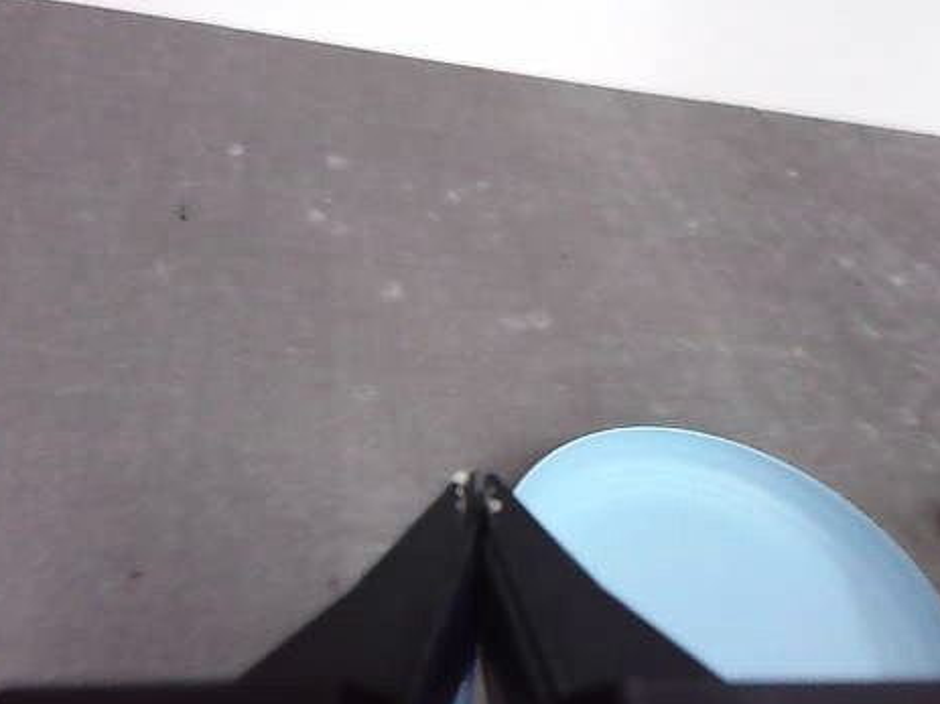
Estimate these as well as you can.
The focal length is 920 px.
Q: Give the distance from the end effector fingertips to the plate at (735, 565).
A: 0.32 m
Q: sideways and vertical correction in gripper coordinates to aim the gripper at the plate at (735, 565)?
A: right by 0.12 m, down by 0.18 m
